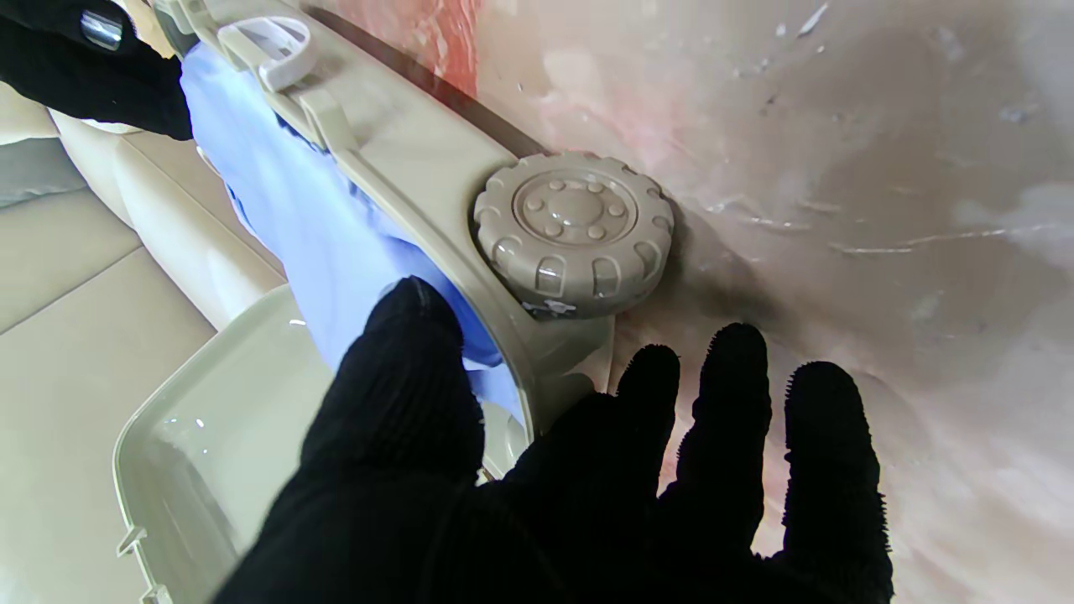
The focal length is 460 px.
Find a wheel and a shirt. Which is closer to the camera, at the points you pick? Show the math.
Wheel: at (574, 230), depth ≈ 11.3 cm
Shirt: at (310, 217), depth ≈ 15.1 cm
Compare the depths: 11.3 < 15.1
Answer: wheel
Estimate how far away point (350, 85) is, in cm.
14.0
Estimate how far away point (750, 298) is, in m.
0.140
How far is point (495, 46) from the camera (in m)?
0.158
